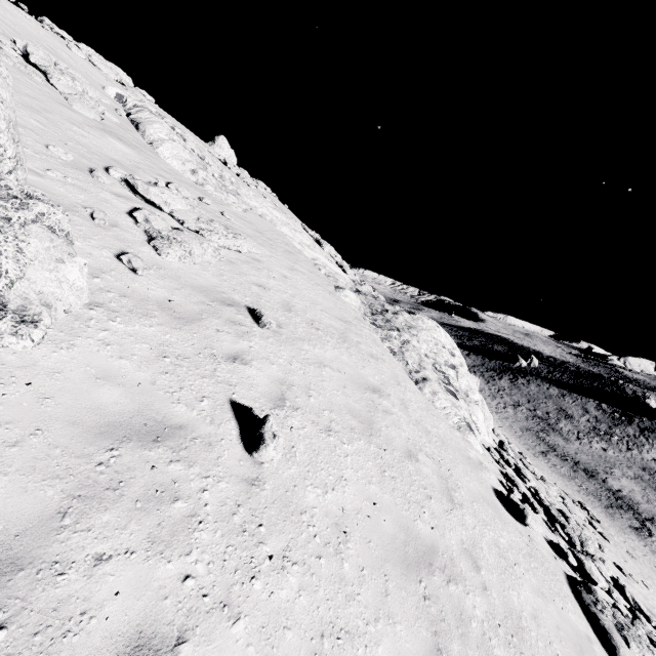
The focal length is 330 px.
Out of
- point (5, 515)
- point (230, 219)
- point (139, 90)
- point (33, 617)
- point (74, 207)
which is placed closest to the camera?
point (33, 617)

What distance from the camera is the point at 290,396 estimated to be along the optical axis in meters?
6.14

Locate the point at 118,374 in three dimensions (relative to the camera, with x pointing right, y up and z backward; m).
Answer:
(-2.67, -0.59, -4.18)

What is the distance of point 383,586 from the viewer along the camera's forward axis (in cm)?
405

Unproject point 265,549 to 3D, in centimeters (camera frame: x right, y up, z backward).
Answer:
(-67, -238, -352)

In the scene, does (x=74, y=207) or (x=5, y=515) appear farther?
(x=74, y=207)

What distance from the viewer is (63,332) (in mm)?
4180

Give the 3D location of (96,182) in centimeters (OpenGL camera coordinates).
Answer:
(-597, 374, -847)

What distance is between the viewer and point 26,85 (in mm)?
10477

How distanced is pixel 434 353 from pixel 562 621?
1048 centimetres

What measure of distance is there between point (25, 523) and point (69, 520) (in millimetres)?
280

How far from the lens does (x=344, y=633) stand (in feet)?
10.9

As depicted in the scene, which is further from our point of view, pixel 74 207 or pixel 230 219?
pixel 230 219

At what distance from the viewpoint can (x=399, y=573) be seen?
14.3 feet

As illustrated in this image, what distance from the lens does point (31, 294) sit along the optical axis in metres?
4.11

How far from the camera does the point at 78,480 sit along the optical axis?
2.99 metres

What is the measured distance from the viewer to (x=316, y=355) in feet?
27.1

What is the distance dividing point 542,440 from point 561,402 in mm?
19875

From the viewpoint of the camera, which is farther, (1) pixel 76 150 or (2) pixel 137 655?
(1) pixel 76 150

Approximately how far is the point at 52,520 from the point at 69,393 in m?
1.41

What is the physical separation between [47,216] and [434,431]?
975cm

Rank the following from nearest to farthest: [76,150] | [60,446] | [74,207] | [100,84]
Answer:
[60,446]
[74,207]
[76,150]
[100,84]

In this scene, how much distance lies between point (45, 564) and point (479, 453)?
453 inches
